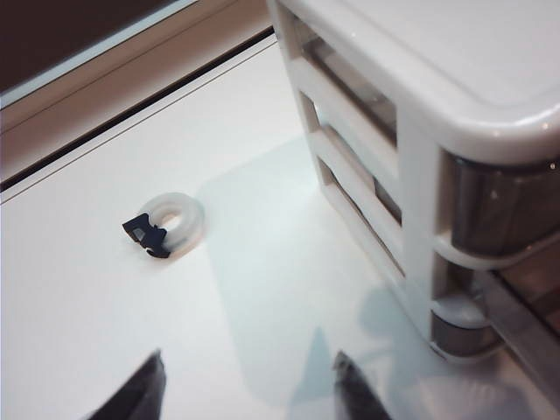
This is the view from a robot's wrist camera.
Which of the surface at (301, 91) and the surface at (249, 201) is at the front, depth-wise? Format: JSON
Answer:
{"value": "surface at (301, 91)"}
Find the real distance, not the image one, between the surface at (339, 363) and the surface at (301, 91). In inches, please. Format: JSON
Answer:
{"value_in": 6.2}
Tell me the distance between the camera and the surface at (354, 313). In inches, please. Format: JSON
Answer:
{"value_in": 9.7}
How far does the surface at (183, 292) sit from the surface at (354, 313), in inches? Format: JSON
Answer:
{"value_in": 4.7}
is the surface at (339, 363) more distant from the lens than the surface at (66, 321)
Format: JSON
Answer:
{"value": false}
Judging from the image, how far is the surface at (249, 201) from the surface at (66, 321), in inches? Format: JSON
Answer:
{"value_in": 6.2}
